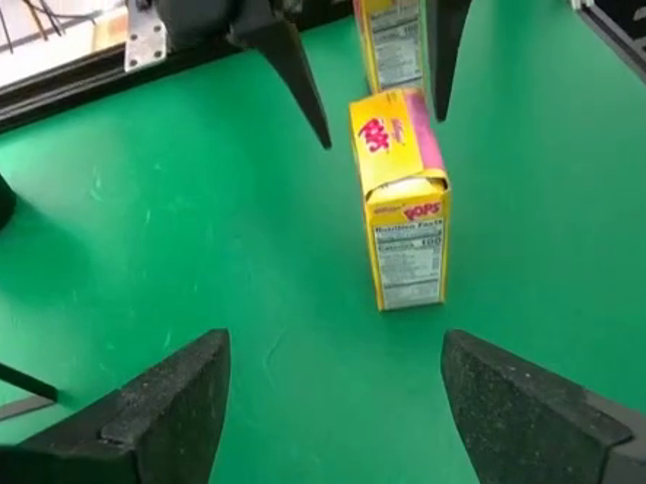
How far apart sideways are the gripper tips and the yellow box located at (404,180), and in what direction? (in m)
Right 0.041 m
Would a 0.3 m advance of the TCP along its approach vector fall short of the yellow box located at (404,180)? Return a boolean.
False
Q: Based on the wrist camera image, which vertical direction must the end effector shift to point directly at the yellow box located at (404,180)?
Up
